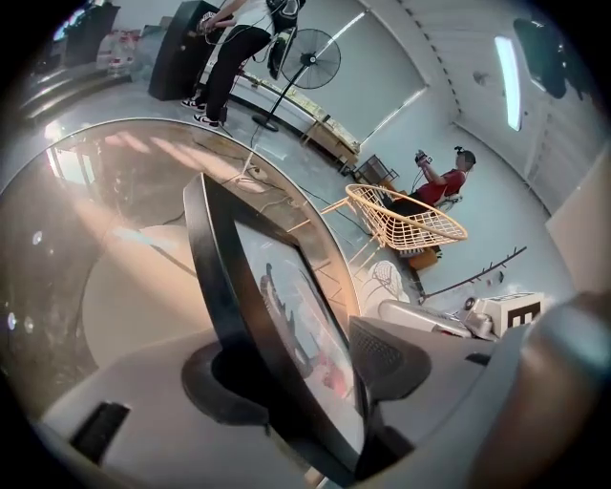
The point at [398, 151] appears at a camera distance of 247.5cm.
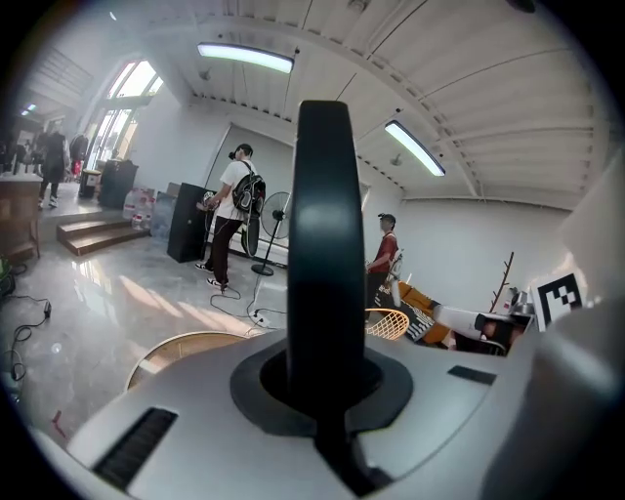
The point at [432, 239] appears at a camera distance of 263.2cm.
